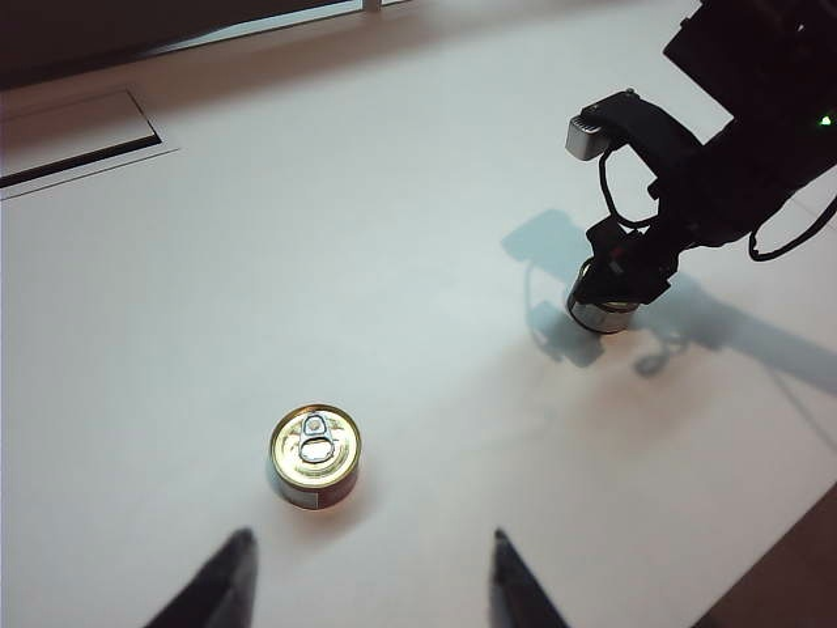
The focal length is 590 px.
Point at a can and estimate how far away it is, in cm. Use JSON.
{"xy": [315, 441], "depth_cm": 35.8}
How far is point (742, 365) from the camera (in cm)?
48.1
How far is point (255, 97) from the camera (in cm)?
62.0
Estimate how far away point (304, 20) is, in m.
0.72
